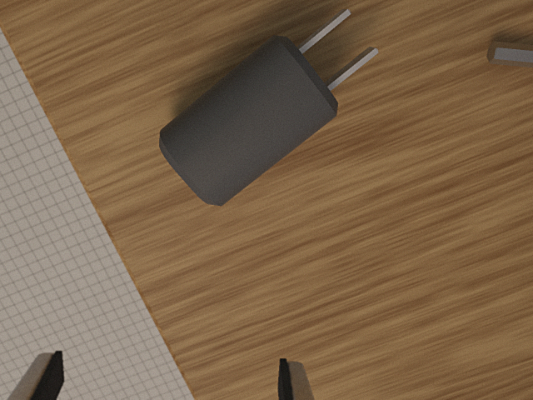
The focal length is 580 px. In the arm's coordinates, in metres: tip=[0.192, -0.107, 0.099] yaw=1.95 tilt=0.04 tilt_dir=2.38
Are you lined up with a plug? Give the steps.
Plug: pixel (253, 117)
Going straight down, the gripper lands at: (187, 228)
Offset right in the image: about 0.018 m
Offset up in the image: about 0.040 m
Image right, in the arm's axes = (cos(yaw), sin(yaw)) = (cos(1.95), sin(1.95)) = (-0.370, 0.929)
Image up, in the arm's axes = (-sin(yaw), cos(yaw)) = (-0.929, -0.370)
Move = offset right * image right + offset up * image up = 0.018 * (-0.370, 0.929) + 0.040 * (-0.929, -0.370) = (-0.044, 0.002) m
Goal = tip + move = (0.192, -0.107) + (-0.044, 0.002) = (0.148, -0.105) m
Length of the move = sqrt((-0.044)^2 + 0.002^2) = 0.044 m
Lined up (within 0.02 m)? 0.044 >= 0.02, so no
